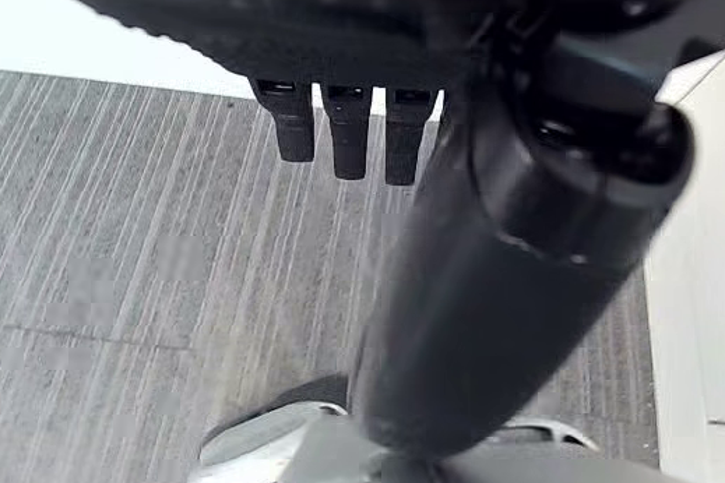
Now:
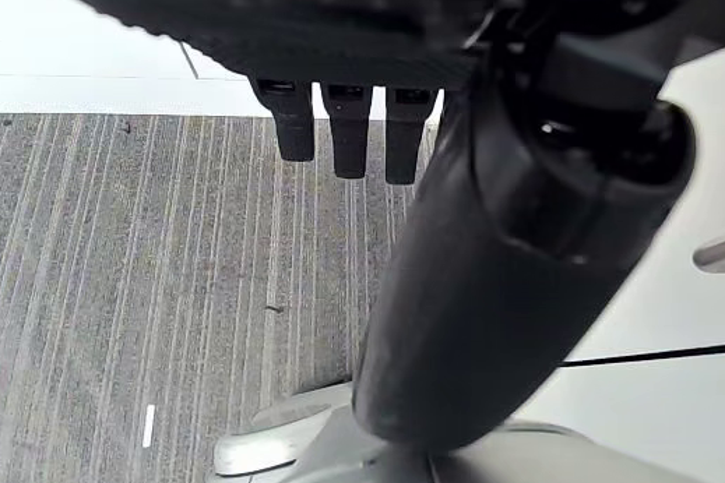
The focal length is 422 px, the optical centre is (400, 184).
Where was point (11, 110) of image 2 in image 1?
[208, 95]
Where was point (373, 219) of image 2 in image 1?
hidden
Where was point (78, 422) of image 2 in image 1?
[269, 406]
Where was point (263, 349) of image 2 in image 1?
hidden
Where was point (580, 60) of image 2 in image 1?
on the gripper
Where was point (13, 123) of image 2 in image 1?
[210, 107]
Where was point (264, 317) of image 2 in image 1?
hidden
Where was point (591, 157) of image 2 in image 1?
on the gripper
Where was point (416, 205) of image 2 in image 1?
on the gripper
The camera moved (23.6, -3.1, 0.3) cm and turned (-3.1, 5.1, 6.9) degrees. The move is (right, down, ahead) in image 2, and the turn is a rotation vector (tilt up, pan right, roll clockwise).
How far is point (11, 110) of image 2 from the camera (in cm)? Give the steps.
Same point in image 1: (208, 95)
Lens distortion: small
With the camera's turn undone = (208, 95) rotated by (3.1, -5.1, -6.9) degrees = (147, 94)
Shift in x = 147 - 11 = 136 px
Pixels from centre = 147 - 400 = -253 px
Depth = (focal length * move right - pixels from centre * move ahead) / shift = (422 * 23.6 - (-253) * 0.3) / 136 = (9959.2 - (-75.9)) / 136 = 10035.1 / 136 = 73.8 cm
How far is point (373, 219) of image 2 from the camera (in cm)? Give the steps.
Same point in image 1: hidden, so can't triangulate
Depth: about 71.8 cm
